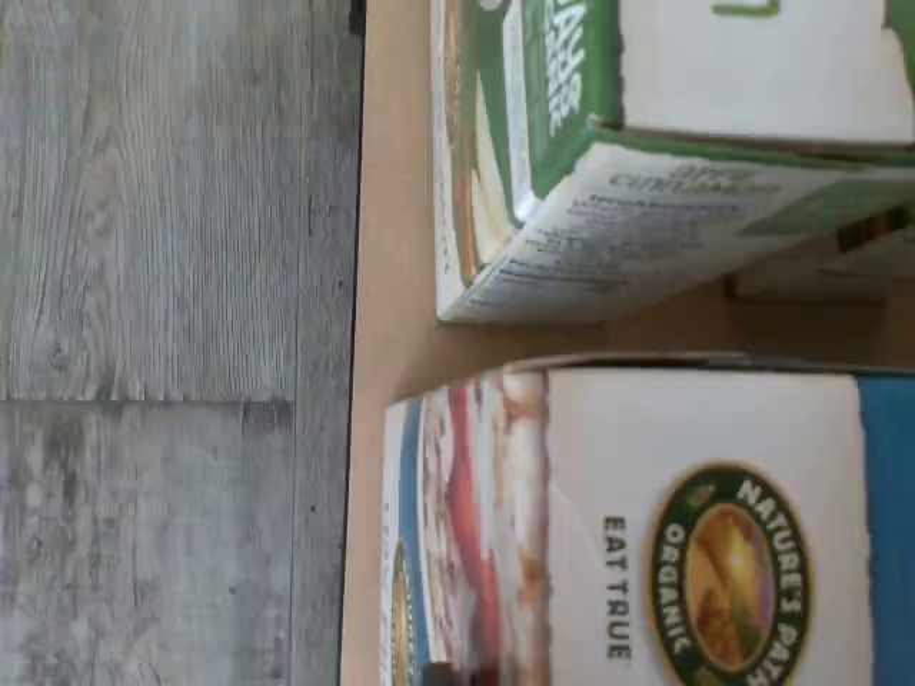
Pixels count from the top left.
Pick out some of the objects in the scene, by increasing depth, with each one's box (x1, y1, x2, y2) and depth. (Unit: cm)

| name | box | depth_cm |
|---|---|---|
| Nature's Path oatmeal box | [380, 359, 915, 686] | 10.9 |
| green and white box | [605, 0, 915, 146] | 11.7 |
| Nature's Path oatmeal box | [429, 0, 915, 323] | 12.0 |
| green and white box | [731, 207, 915, 300] | 25.2 |

